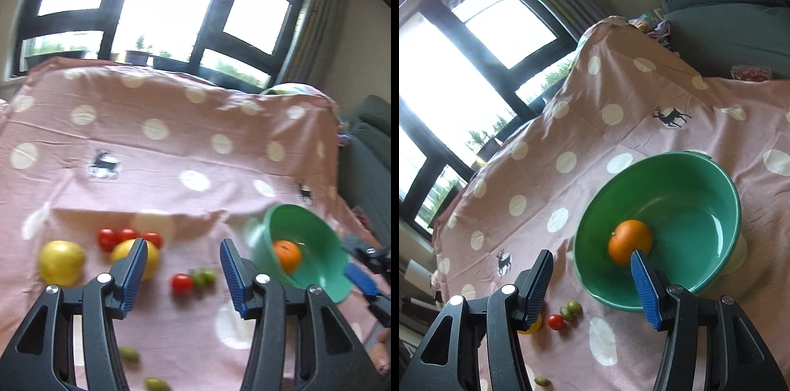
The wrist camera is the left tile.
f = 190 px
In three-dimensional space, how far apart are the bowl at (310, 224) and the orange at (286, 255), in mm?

~113 mm

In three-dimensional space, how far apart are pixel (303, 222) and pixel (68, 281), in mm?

~381 mm

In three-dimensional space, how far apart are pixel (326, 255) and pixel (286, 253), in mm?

~131 mm

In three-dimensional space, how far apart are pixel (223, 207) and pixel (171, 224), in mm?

~122 mm

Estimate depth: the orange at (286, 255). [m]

Approximately 0.239 m.

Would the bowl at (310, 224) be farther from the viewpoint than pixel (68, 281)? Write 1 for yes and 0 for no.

1

